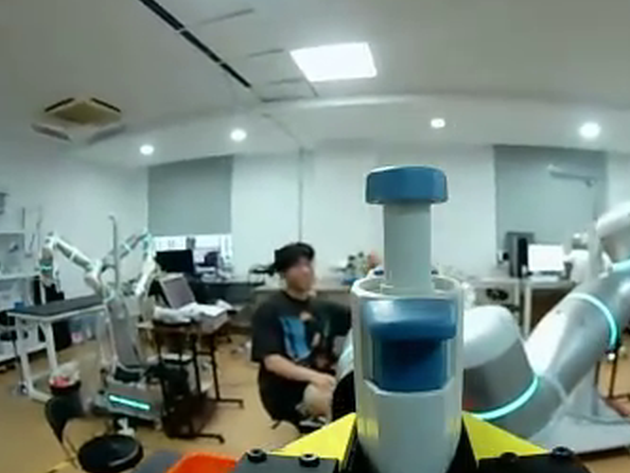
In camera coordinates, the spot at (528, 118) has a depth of 3756 millimetres.
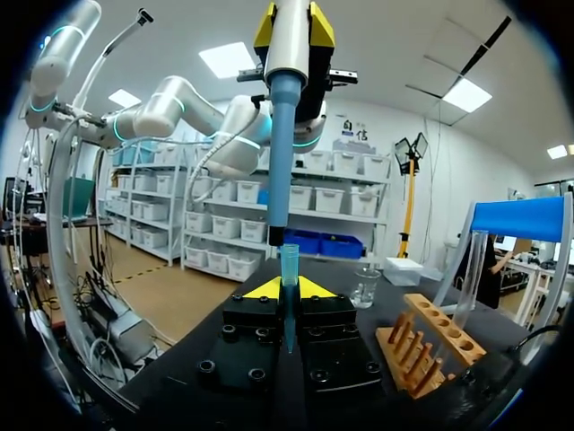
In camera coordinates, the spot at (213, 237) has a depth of 2002 millimetres.
